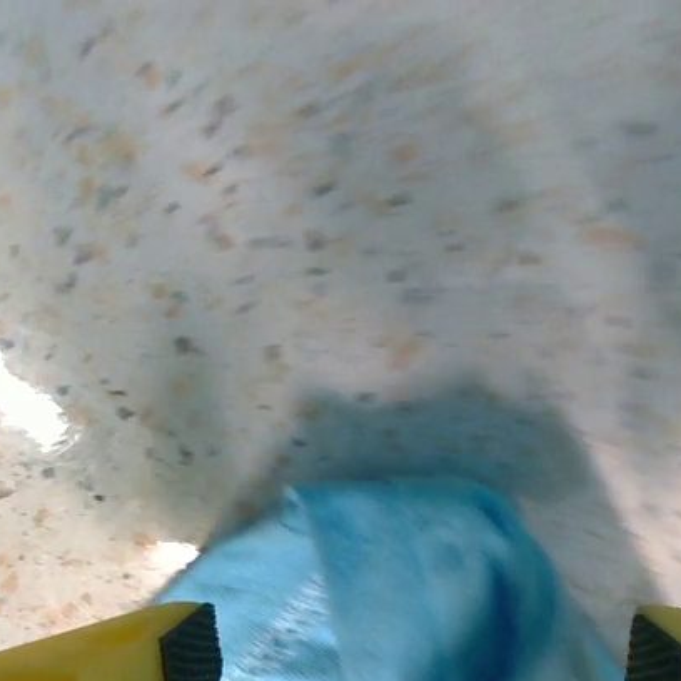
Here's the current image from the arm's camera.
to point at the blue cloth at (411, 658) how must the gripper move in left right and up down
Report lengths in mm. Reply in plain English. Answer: That's 1 mm left and 6 mm down.
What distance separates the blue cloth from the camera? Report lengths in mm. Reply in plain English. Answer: Roughly 97 mm.
